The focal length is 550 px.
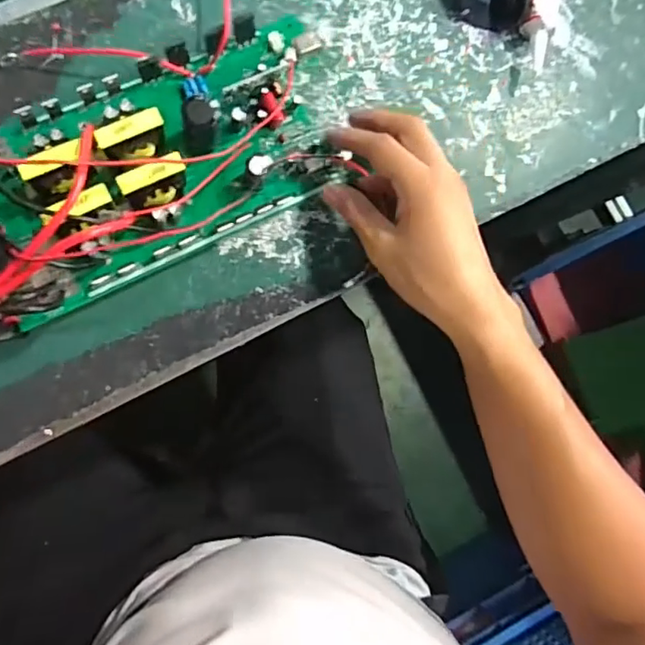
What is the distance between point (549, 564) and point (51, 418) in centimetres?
32.9

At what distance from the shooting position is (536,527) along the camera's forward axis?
0.379 meters

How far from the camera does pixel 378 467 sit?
544 millimetres

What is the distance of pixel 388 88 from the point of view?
395 millimetres

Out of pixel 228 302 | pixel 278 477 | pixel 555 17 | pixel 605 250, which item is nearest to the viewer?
pixel 228 302

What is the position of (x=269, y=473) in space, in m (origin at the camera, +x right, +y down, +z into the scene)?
(-0.052, 0.137, 0.528)

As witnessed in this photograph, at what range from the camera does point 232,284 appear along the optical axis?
376mm

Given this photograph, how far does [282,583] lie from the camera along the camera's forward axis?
1.300 feet

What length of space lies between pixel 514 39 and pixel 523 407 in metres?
0.275

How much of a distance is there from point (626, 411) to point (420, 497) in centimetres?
39.5

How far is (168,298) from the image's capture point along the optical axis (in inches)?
14.43

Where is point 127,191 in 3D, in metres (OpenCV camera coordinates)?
(-0.119, -0.080, 0.321)

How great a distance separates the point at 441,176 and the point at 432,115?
97 mm

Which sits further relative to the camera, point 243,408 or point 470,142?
point 243,408

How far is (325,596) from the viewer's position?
38.8 cm

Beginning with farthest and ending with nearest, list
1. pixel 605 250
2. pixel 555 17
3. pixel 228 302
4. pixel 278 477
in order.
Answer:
pixel 605 250 → pixel 278 477 → pixel 555 17 → pixel 228 302

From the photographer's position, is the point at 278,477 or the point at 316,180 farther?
the point at 278,477

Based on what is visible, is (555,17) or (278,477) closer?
(555,17)

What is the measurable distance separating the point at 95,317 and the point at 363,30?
282mm

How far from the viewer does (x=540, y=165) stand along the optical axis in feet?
1.352

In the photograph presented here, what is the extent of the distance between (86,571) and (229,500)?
0.157 meters

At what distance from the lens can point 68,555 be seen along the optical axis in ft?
1.743

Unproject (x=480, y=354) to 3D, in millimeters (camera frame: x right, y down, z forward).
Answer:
(91, 17, 337)
